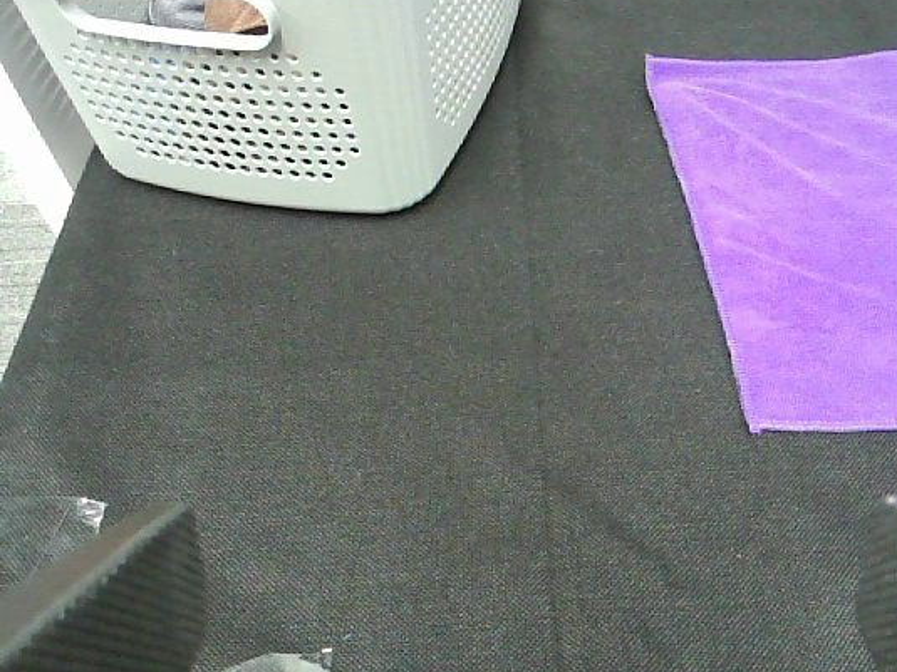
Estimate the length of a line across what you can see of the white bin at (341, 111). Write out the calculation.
True size ≈ 25.2 cm
Edge pixels: (71, 95), (485, 95)
Apparent size = 485 - 71 = 414 px
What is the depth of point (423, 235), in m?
0.52
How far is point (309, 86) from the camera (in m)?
0.44
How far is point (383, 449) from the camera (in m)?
0.42
